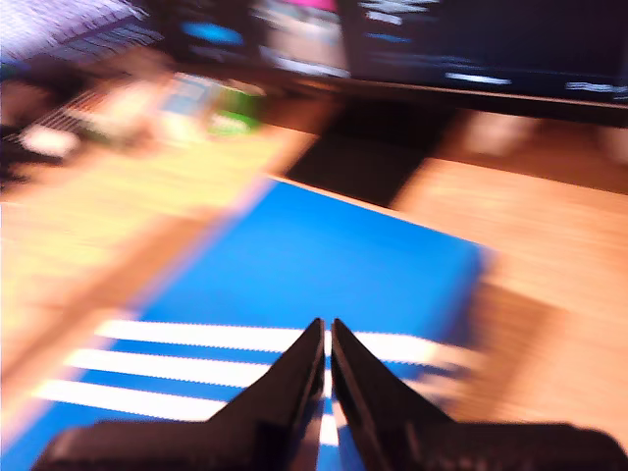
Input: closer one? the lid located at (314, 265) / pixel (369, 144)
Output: lid located at (314, 265)
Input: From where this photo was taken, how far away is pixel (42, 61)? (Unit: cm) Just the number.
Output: 72.2
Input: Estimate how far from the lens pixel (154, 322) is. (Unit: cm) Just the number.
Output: 30.2
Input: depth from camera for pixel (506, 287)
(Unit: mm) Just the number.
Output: 370
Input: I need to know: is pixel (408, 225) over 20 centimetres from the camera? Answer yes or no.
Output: yes
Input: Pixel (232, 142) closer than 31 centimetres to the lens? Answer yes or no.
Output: no
